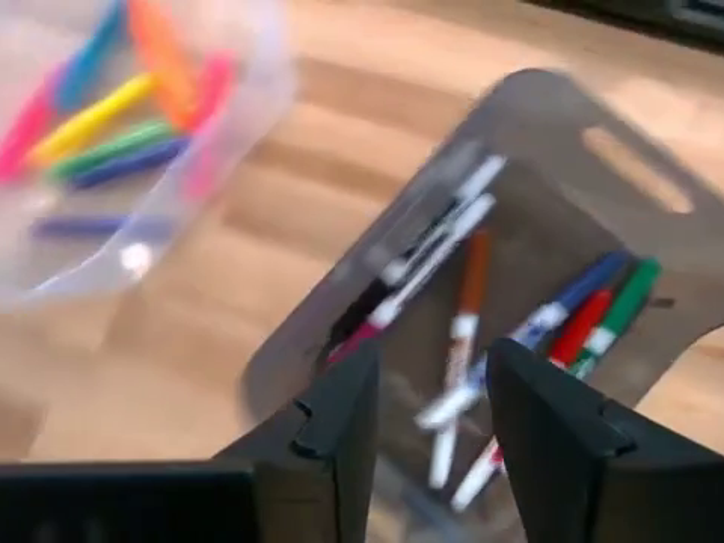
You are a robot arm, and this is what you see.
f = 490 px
**Question:** What's the distance from my viewpoint to pixel [647, 193]? Reply in plain English.
**Answer:** The estimated depth of pixel [647, 193] from the camera is 0.260 m.

**Question:** Depth estimate for pixel [255, 383], please. Reply in plain English.
**Answer:** Measured from the camera, pixel [255, 383] is 0.282 m away.

**Question:** How far is pixel [291, 169] to pixel [487, 300]? Reply in plain English.
**Answer:** Between pixel [291, 169] and pixel [487, 300], the distance is 0.136 m.

